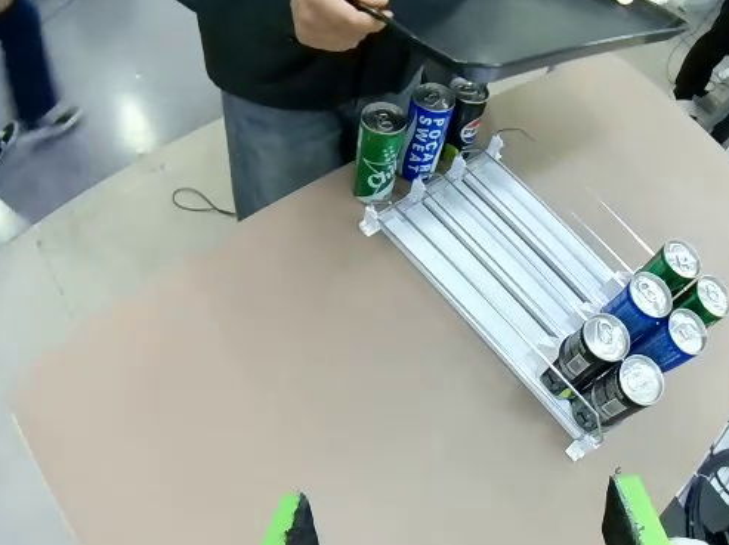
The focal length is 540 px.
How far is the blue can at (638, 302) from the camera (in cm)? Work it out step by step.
Physical size ≈ 4.8 cm
Opposite edges: (625, 288), (658, 323)
Size in the image = √((658 − 625)² + (323 − 288)²) = 48 px
Distance = focal length × physical size / size in the image = 540 × 4.8 / 48 = 54.0 cm
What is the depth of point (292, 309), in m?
0.588
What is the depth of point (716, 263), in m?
0.749
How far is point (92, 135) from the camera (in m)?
1.671
